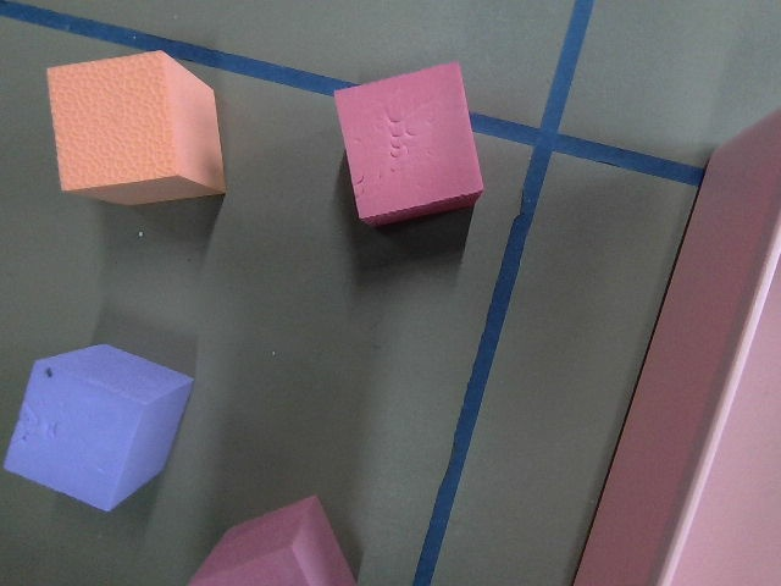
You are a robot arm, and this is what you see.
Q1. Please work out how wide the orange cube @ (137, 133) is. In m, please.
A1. roughly 0.082 meters

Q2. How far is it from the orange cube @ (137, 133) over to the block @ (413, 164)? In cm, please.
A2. roughly 13.3 centimeters

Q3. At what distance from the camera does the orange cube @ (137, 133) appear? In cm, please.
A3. roughly 27.1 centimeters

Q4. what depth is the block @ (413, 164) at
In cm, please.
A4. roughly 26.3 centimeters

